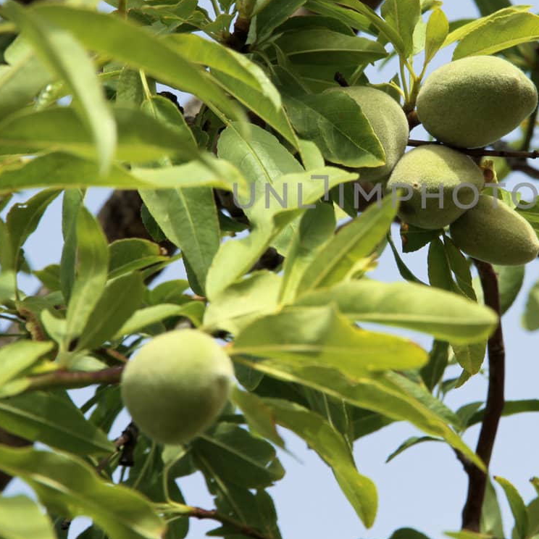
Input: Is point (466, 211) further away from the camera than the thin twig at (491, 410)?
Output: no
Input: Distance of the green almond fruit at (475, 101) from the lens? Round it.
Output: about 46 cm
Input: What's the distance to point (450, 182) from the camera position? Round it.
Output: about 46 cm
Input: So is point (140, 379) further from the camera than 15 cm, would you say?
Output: yes
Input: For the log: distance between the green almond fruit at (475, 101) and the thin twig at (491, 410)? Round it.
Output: about 14 cm
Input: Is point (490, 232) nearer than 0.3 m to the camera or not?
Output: no
